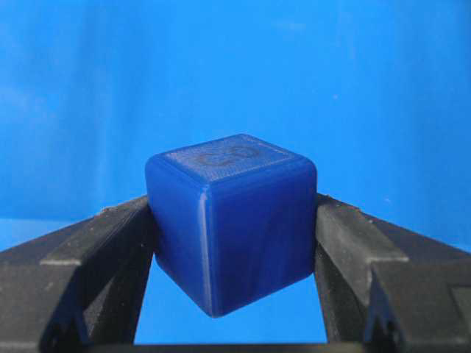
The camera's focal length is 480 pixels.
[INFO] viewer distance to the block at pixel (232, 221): 12 cm
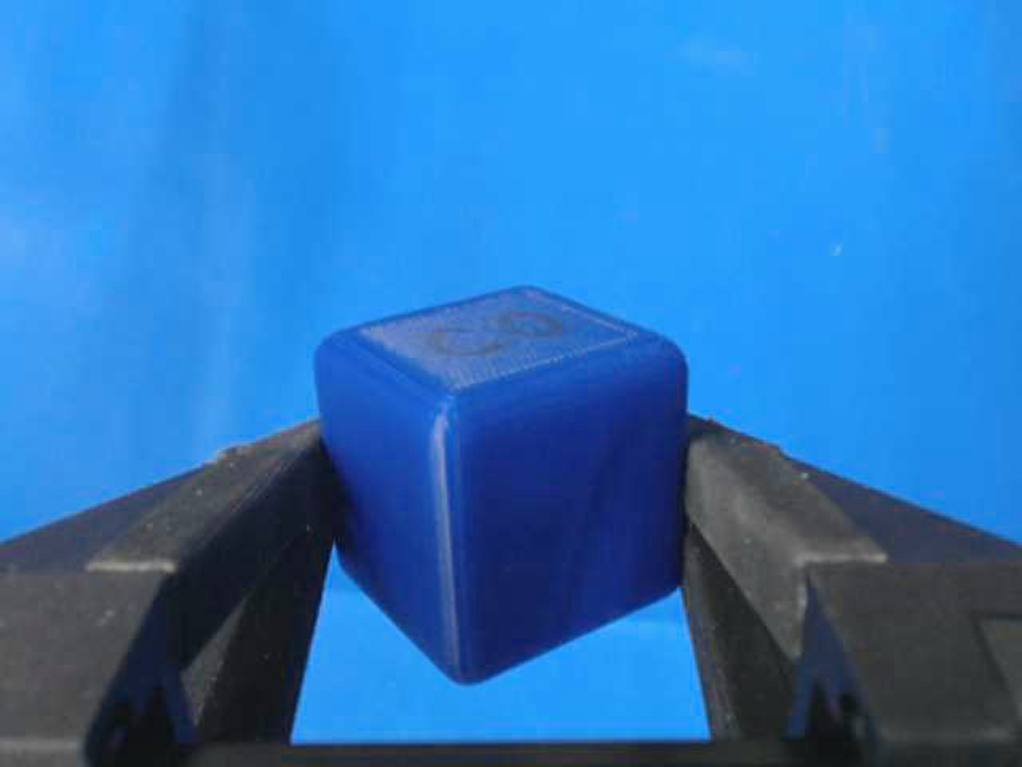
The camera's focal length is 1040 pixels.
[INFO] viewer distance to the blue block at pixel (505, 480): 12 cm
